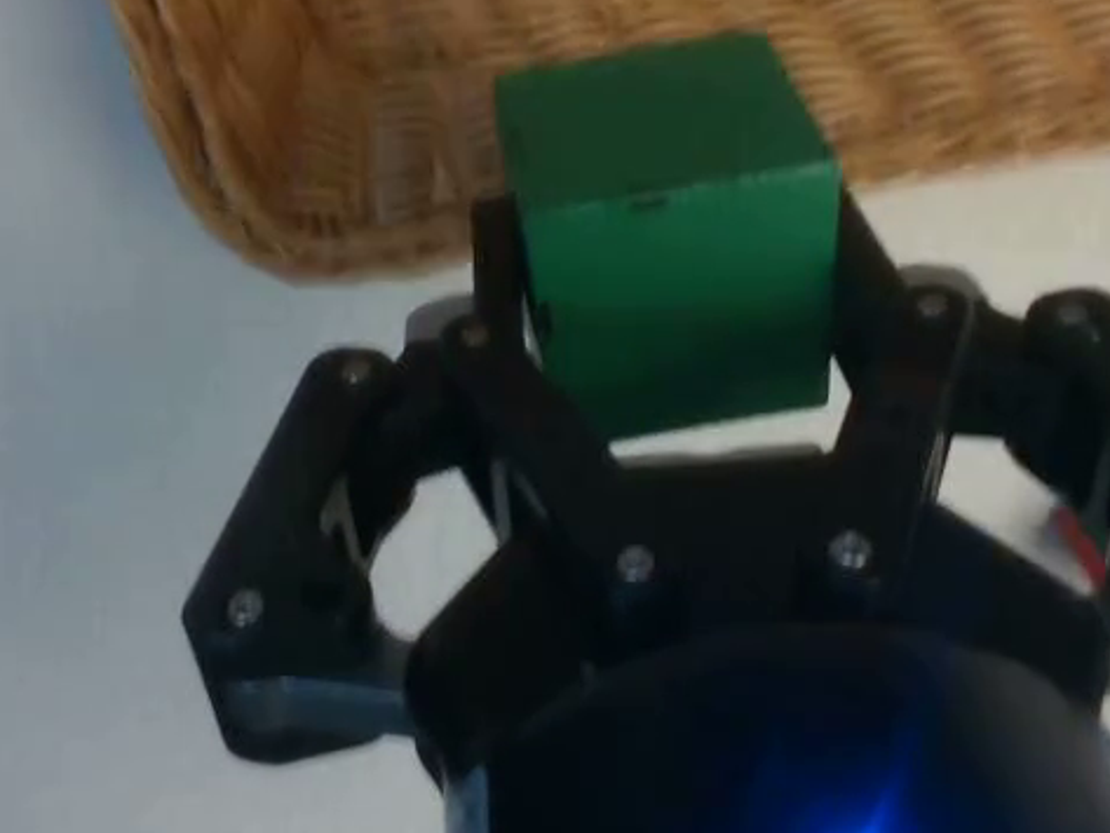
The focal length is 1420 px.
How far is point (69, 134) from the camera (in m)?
0.381
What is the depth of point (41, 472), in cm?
44.5
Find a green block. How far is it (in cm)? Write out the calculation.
Location: (658, 278)
Opposite edges: (528, 263), (837, 207)
Apparent size = sqrt((837 - 528)^2 + (263 - 207)^2) = 314 px
Actual size ≈ 4.2 cm
Depth = focal length * actual size / apparent size = 1420 * 4.2 / 314 = 19.0 cm
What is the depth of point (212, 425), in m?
0.438
